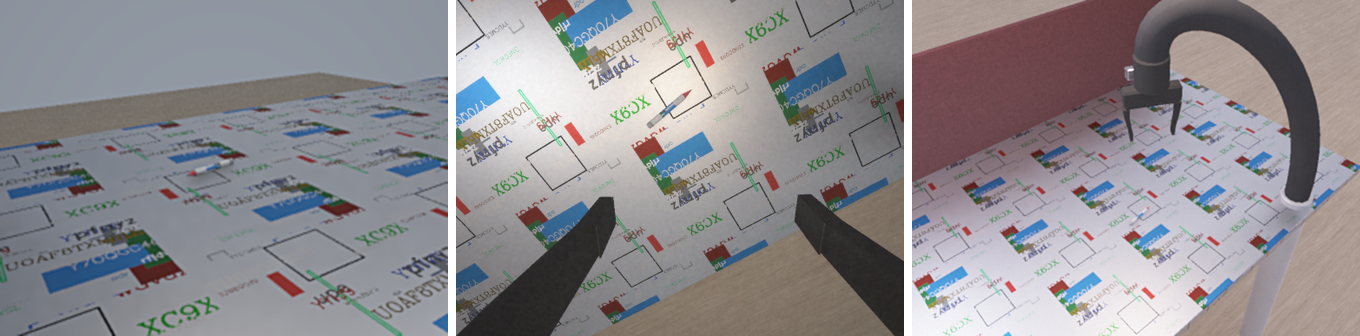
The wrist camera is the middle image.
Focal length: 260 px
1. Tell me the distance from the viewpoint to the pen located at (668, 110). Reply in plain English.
From the lens, the pen located at (668, 110) is about 38.6 centimeters away.
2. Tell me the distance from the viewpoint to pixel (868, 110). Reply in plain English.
From the lens, pixel (868, 110) is about 39.8 centimeters away.
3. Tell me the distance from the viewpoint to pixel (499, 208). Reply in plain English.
From the lens, pixel (499, 208) is about 44.7 centimeters away.
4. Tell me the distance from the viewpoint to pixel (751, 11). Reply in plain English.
From the lens, pixel (751, 11) is about 35.0 centimeters away.
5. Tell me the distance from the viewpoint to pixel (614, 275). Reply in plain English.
From the lens, pixel (614, 275) is about 49.6 centimeters away.
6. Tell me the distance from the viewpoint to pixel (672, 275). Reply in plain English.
From the lens, pixel (672, 275) is about 49.8 centimeters away.
